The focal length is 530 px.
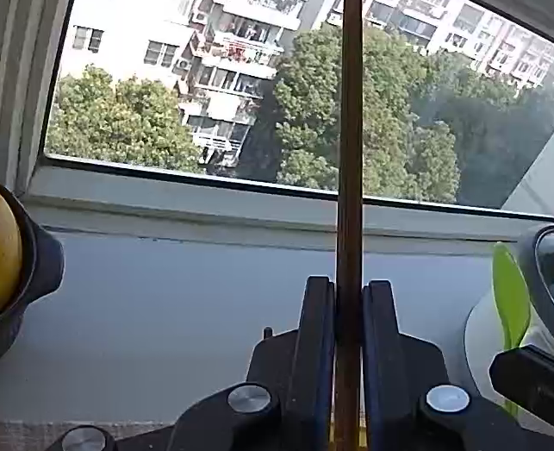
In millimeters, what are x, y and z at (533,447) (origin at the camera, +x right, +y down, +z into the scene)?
(37, 35, 69)

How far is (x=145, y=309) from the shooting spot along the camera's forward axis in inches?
17.47

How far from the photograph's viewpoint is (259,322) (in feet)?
1.584

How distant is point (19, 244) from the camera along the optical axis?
33.6 cm

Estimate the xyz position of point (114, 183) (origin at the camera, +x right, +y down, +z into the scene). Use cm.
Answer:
(-16.3, -3.9, 51.2)

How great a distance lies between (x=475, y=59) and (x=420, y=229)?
0.234 m

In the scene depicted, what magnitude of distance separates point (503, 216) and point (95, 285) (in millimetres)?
628

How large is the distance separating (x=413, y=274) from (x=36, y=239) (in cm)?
44.0

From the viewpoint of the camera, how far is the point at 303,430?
3.08 inches

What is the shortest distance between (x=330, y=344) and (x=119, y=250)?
16.29 inches

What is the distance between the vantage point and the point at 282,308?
20.00 inches

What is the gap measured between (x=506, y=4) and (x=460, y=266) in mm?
356

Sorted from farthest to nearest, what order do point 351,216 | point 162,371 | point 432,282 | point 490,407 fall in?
point 432,282 > point 162,371 > point 351,216 > point 490,407

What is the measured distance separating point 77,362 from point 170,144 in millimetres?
240

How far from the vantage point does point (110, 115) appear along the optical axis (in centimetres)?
47.8

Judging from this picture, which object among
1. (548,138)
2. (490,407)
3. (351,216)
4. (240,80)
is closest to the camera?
(490,407)

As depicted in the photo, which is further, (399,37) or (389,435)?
(399,37)

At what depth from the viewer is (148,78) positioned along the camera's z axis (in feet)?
1.521

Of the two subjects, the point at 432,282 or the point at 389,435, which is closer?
the point at 389,435

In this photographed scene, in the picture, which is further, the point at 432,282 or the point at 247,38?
the point at 432,282

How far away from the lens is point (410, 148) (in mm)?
630

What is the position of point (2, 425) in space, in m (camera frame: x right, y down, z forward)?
(-0.189, 0.139, 0.310)

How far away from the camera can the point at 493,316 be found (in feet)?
1.560
